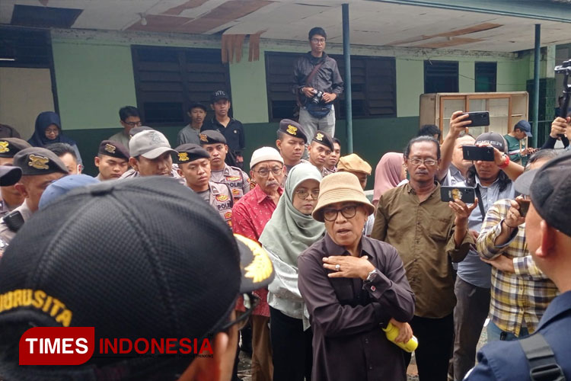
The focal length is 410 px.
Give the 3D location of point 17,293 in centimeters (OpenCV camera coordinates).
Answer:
(-45, 17, 68)

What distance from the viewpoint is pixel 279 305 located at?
2.54m

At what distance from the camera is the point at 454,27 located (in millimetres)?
6945

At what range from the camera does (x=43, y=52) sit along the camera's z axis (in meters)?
5.54

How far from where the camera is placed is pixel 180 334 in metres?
0.69

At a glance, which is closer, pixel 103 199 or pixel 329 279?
pixel 103 199

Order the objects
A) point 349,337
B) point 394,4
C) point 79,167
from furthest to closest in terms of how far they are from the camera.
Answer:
point 394,4
point 79,167
point 349,337

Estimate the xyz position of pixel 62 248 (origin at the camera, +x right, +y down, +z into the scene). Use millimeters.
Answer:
(-367, 95, 673)

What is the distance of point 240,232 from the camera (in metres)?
2.99

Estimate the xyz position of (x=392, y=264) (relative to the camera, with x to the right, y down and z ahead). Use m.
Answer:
(0.57, 0.39, 2.15)

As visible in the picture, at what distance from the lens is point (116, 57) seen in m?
6.07

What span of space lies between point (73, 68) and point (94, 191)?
5.92 metres

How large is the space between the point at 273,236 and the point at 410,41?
683 centimetres

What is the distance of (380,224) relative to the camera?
2.79m

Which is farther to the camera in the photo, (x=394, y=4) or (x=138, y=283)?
(x=394, y=4)

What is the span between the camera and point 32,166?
2447mm

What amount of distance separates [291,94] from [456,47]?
14.2 ft

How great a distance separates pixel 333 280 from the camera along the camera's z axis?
2084mm

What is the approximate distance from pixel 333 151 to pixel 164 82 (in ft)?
11.3

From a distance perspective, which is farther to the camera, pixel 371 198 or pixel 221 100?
pixel 371 198

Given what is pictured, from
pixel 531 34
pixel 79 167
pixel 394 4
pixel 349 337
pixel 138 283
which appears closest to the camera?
pixel 138 283

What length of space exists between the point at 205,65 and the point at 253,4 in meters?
2.02

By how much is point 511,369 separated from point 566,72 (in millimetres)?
3341
